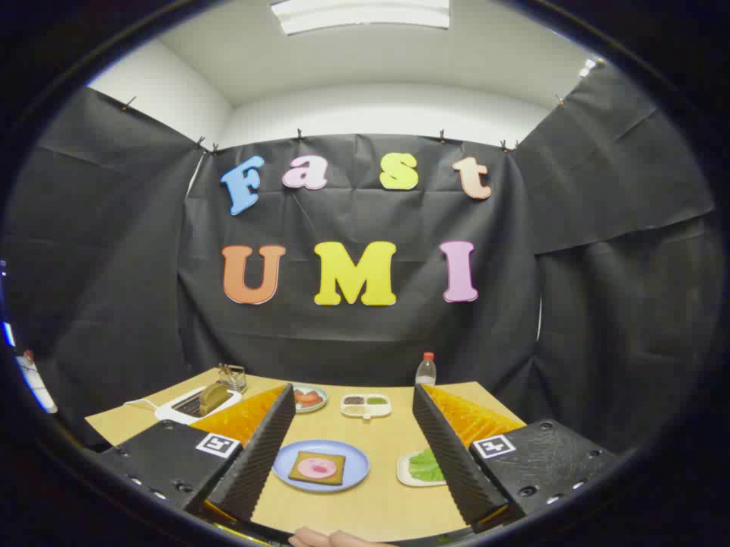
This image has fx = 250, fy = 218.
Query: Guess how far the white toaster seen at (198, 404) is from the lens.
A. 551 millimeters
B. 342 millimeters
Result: B. 342 millimeters
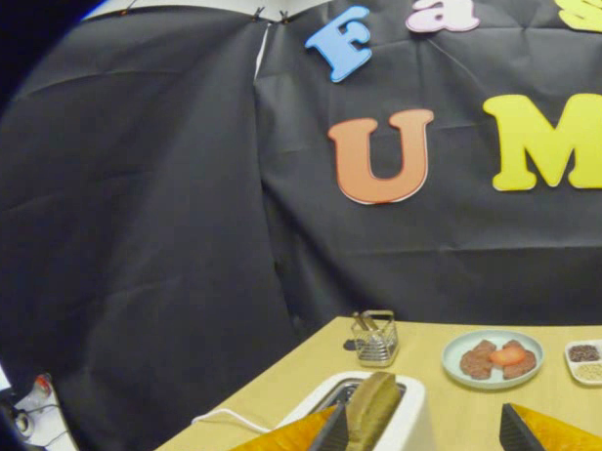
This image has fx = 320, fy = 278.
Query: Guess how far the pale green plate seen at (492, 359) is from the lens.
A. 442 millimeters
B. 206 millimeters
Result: A. 442 millimeters
